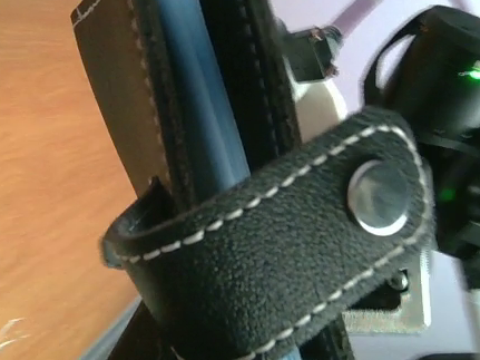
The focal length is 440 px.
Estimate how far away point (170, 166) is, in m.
0.07
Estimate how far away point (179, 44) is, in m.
0.08
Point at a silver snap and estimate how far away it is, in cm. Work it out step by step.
Position in the image: (378, 190)
Opposite edges: (378, 161), (378, 235)
Apparent size = 235 − 161 = 74 px
Real size ≈ 1.0 cm
Distance from the camera = focal length × real size ÷ apparent size = 440 × 1.0 ÷ 74 = 5.9 cm
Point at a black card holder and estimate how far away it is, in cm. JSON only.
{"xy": [246, 275], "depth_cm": 5.6}
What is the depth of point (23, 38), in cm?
56.4
